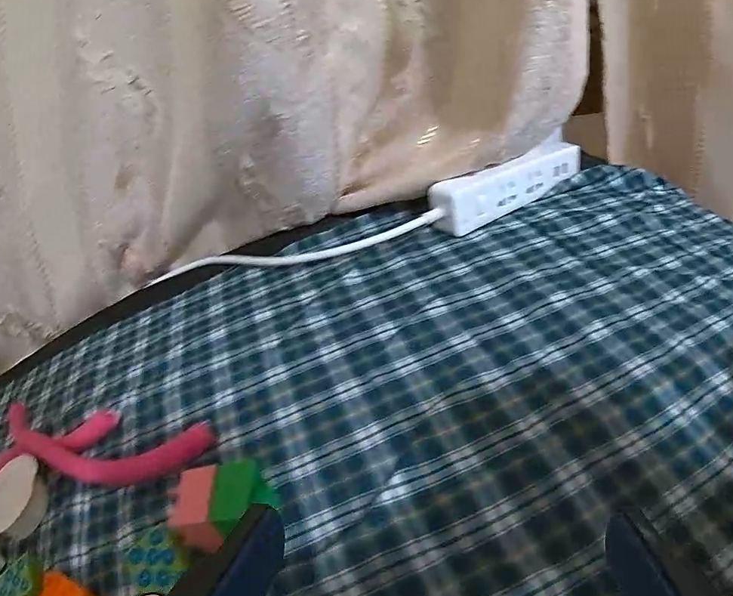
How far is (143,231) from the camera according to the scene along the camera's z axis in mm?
416

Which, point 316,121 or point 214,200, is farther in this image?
point 214,200

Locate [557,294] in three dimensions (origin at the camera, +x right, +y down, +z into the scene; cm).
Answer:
(13.0, -0.5, 30.0)

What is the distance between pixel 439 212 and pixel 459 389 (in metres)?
0.189

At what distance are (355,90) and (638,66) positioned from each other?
37.1 centimetres

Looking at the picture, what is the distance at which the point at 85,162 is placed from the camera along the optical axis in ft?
1.192

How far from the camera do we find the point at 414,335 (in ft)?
0.974

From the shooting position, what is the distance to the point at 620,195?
42.3 centimetres

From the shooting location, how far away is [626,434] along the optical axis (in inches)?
7.69

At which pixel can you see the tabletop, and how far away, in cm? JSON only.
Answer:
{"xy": [479, 399], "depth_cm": 23.9}

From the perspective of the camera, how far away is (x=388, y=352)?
0.288 m

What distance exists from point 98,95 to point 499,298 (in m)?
0.385

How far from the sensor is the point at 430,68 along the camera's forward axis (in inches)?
16.91

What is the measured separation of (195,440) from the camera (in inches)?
9.75

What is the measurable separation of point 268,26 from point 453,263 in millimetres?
236

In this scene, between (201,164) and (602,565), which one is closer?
(602,565)

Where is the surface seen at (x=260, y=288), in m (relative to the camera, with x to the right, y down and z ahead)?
(-0.092, -0.010, 0.397)

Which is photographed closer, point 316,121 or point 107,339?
point 316,121
